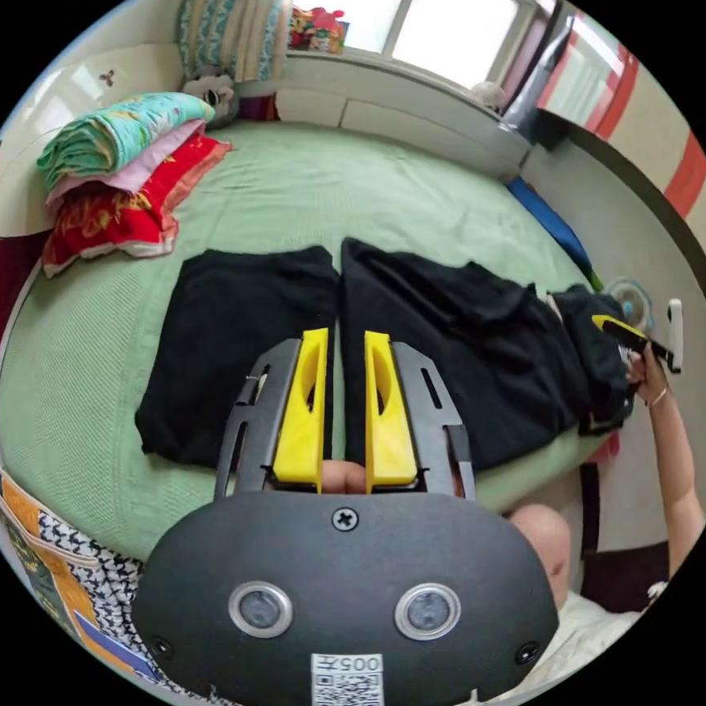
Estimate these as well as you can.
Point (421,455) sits 0.07 m from the camera.
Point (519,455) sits 0.29 m from the camera.
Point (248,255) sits 0.31 m from the camera.
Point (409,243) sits 0.44 m from the camera.
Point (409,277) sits 0.37 m from the camera.
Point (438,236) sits 0.49 m from the camera.
